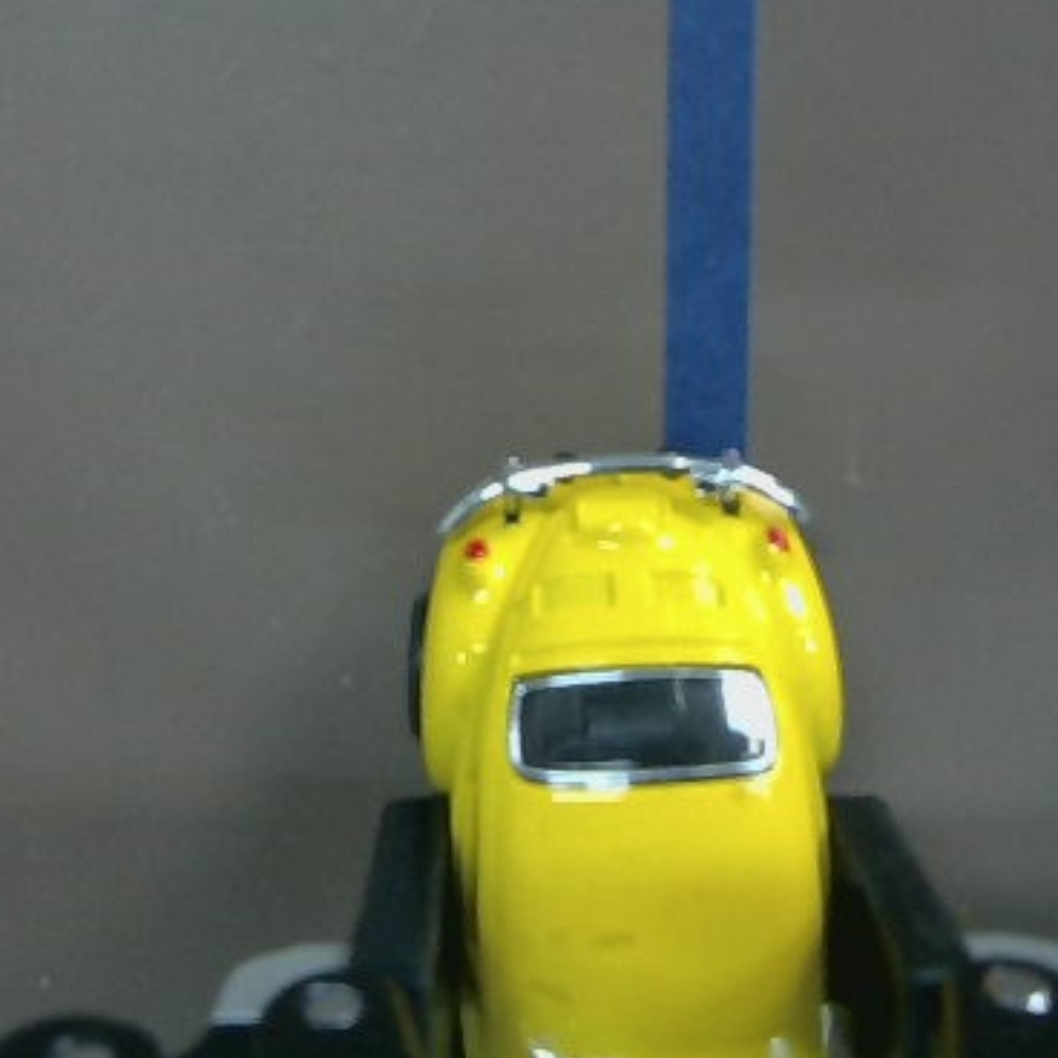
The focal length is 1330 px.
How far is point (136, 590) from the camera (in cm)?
16.4
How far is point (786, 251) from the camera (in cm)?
15.9
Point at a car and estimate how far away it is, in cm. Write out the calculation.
Location: (628, 668)
Edge pixels: (426, 769), (826, 769)
Size in pixels = 826 - 426 = 400 px
Actual size ~ 4.3 cm
Depth = focal length * actual size / size in pixels = 1330 * 4.3 / 400 = 14.3 cm
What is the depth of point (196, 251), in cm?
15.8
